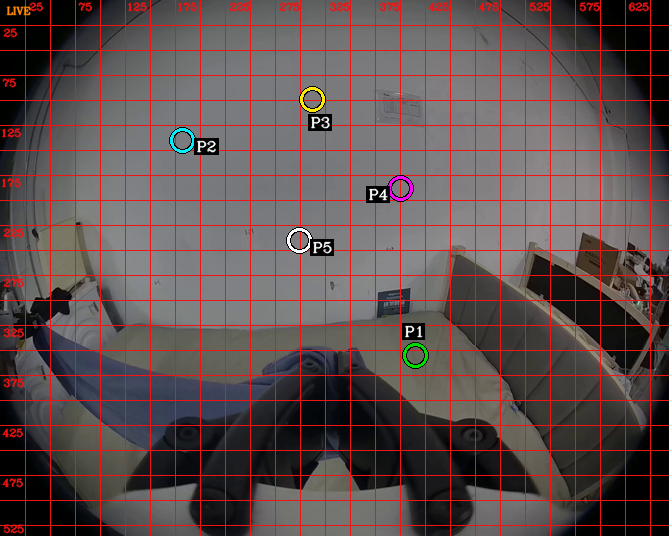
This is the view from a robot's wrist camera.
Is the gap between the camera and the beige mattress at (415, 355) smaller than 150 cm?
Yes
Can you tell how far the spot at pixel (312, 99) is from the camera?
60 cm
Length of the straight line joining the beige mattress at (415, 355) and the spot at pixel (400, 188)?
69 cm
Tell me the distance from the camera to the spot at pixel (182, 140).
58 cm
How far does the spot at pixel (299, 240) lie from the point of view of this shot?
82 cm
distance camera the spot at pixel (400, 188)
78 cm
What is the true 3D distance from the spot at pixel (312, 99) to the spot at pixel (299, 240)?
60 cm
